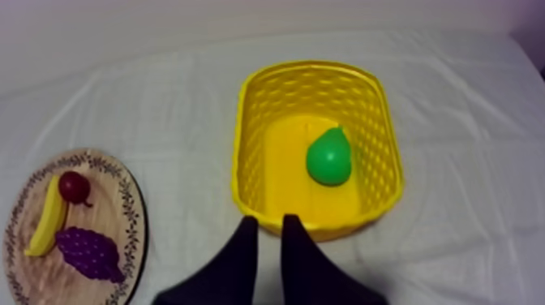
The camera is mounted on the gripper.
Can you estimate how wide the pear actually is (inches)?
2.2 inches.
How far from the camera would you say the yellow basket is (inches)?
17.5 inches.
